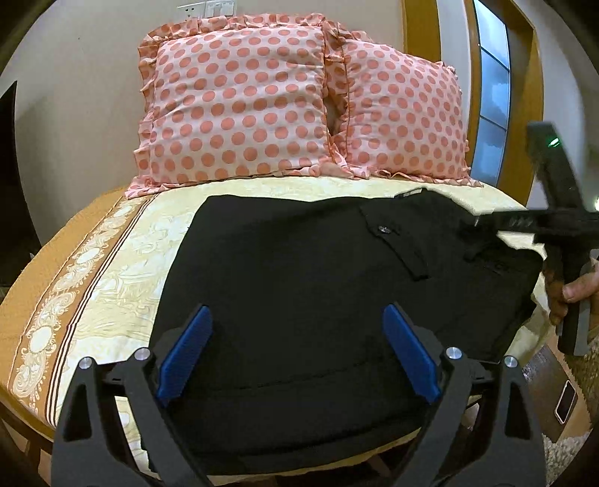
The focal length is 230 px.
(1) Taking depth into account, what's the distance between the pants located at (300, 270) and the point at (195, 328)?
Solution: approximately 97 mm
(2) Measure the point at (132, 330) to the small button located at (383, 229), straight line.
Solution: approximately 242 mm
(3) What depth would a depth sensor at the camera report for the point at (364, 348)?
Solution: approximately 123 mm
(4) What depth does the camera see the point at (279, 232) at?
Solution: approximately 210 mm
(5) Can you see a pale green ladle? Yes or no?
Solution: no
